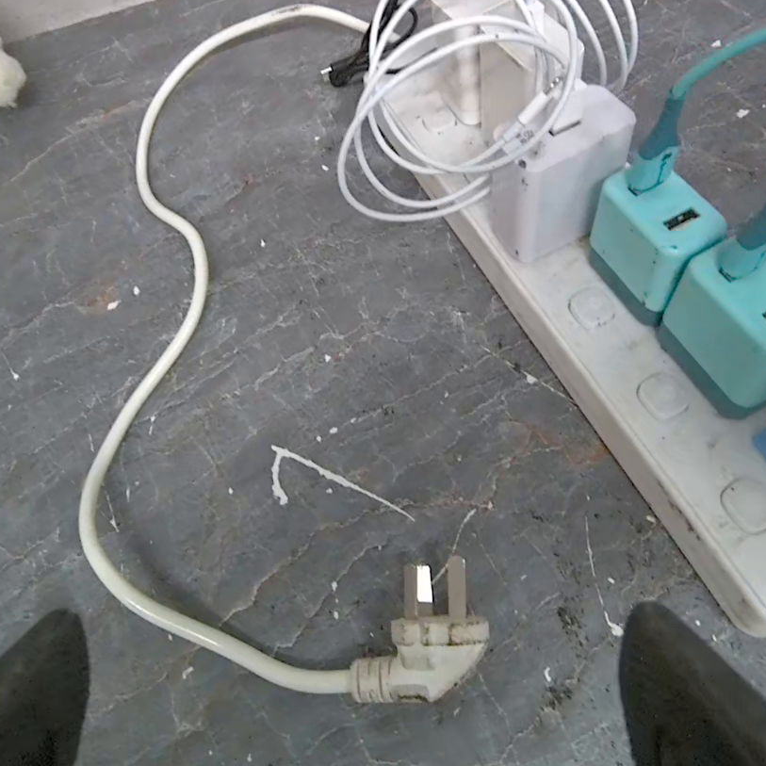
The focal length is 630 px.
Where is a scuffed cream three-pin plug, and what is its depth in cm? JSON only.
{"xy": [439, 644], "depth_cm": 20.6}
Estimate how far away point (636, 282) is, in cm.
23.7
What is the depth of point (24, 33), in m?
0.53
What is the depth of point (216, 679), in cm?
23.8
